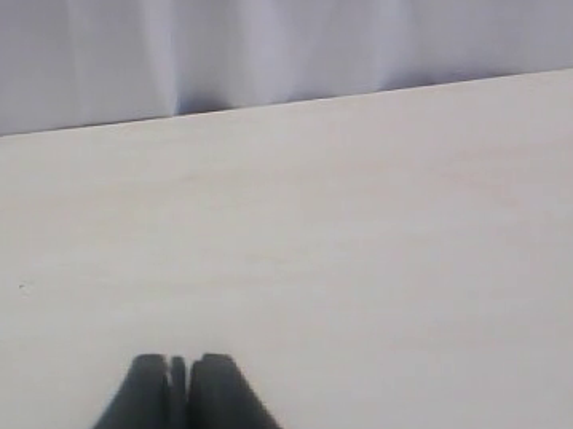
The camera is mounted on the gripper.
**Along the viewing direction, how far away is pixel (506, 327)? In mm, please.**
433

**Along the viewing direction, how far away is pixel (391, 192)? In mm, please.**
560

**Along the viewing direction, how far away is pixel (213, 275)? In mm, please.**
478

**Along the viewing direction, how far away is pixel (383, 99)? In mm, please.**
701

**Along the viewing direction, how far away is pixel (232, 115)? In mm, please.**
685

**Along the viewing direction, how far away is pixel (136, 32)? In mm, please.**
633

